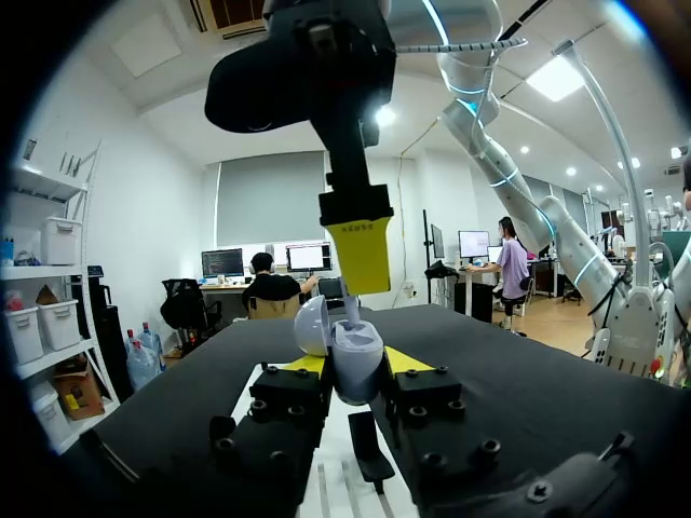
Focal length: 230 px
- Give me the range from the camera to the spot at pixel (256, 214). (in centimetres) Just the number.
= 272.2
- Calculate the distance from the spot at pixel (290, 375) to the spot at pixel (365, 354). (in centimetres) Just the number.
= 3.4
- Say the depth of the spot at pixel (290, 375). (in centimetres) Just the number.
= 7.9
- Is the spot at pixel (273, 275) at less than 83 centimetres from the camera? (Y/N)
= N.
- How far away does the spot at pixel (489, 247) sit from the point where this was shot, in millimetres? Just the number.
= 2544
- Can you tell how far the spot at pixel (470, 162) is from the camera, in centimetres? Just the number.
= 300.4
